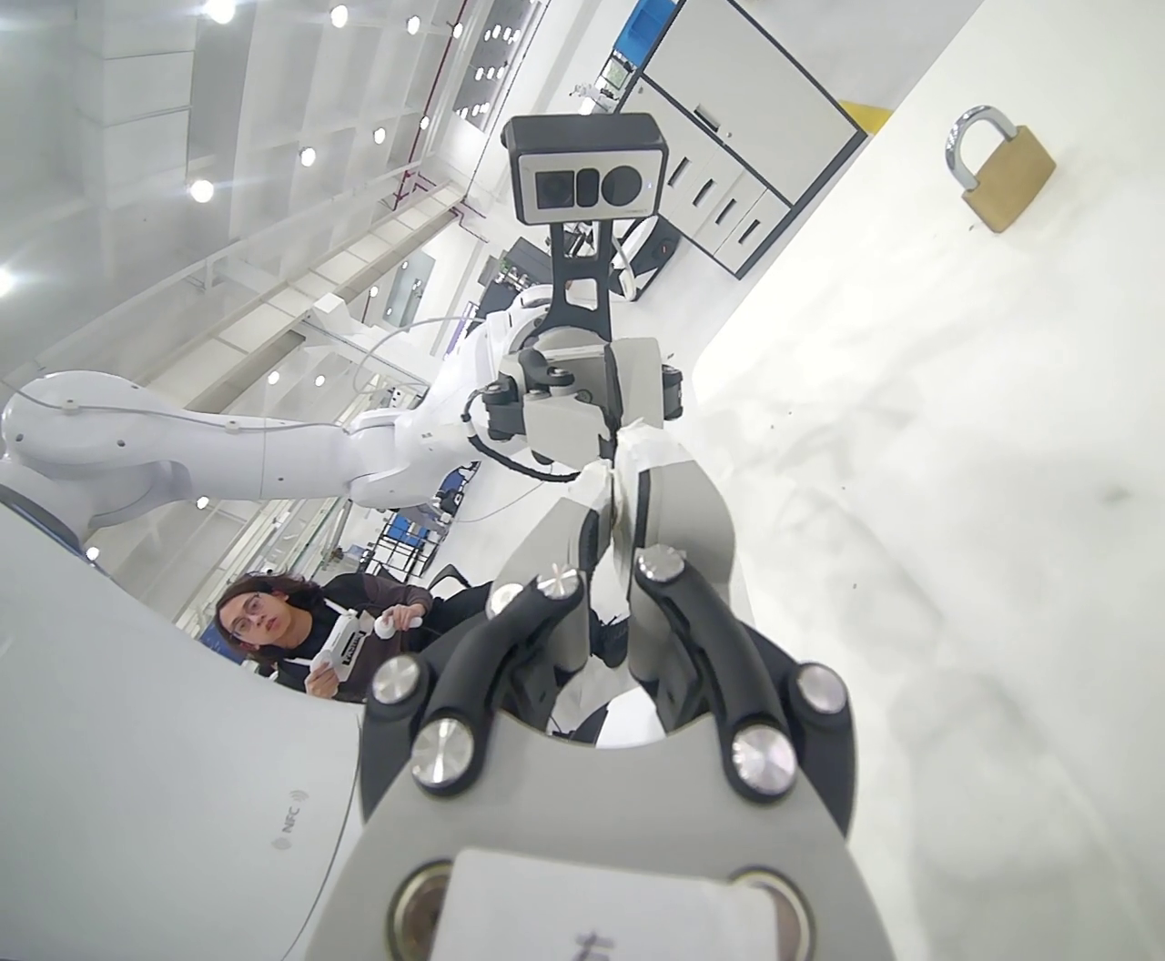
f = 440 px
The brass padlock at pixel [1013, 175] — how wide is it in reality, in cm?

Around 4.4 cm.

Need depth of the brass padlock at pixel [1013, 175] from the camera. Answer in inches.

Around 8.6 in.

